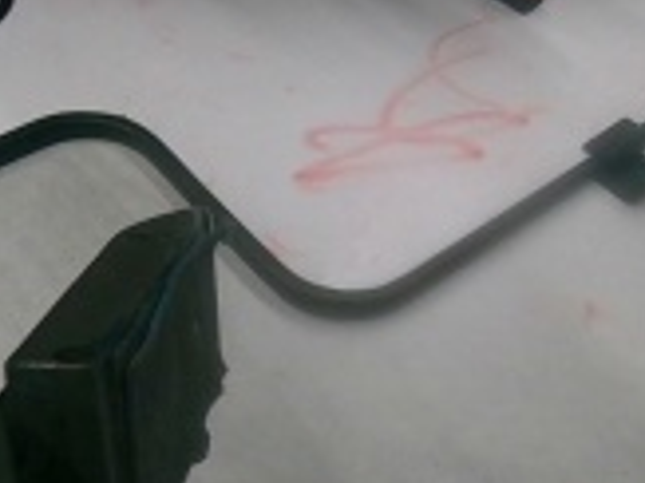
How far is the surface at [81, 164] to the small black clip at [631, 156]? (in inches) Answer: ~4.9 inches.
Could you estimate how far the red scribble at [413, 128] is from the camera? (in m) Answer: ~0.200 metres.
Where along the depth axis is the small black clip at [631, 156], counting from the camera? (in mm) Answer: ~195 millimetres.
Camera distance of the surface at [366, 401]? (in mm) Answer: ~158 millimetres.
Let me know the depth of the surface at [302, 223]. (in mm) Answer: ~180 millimetres.
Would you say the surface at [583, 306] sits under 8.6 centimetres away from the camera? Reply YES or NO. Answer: NO.
